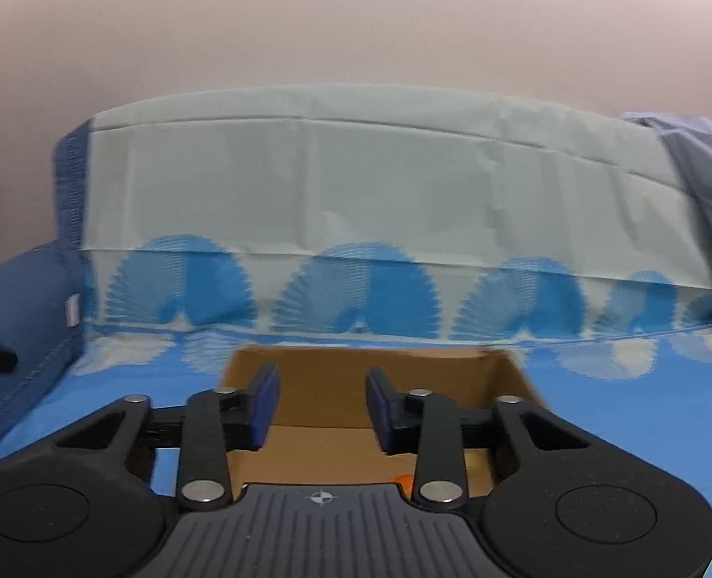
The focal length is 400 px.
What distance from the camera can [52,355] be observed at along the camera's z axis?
19.80 inches

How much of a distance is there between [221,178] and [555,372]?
62.2cm

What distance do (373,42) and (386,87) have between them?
0.175m

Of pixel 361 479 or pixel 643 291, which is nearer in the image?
pixel 361 479

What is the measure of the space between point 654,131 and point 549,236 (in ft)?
1.368

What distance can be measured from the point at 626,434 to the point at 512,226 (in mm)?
389

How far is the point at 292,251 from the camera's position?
632mm

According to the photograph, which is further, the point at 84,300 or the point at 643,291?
the point at 643,291

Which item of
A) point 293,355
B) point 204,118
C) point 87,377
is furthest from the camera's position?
point 204,118

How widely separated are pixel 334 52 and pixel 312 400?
2.144 feet

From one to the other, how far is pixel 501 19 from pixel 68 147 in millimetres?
917

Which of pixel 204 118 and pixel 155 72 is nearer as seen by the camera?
pixel 204 118

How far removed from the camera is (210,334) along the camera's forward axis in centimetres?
64.1

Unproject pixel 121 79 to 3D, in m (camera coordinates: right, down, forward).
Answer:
(-0.498, -0.456, 0.681)

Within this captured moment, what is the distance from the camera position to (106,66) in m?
0.666

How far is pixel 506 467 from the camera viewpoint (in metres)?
0.072

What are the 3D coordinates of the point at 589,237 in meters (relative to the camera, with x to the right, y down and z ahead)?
(0.439, -0.093, 0.664)

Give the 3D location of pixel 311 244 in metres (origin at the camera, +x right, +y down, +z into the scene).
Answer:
(-0.070, -0.070, 0.633)

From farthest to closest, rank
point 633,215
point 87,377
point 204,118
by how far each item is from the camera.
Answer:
point 633,215 → point 204,118 → point 87,377

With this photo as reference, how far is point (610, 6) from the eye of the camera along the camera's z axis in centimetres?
67.9

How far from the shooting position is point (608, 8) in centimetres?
68.1

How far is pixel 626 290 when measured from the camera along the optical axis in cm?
68.5

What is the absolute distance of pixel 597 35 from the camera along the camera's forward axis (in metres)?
0.704
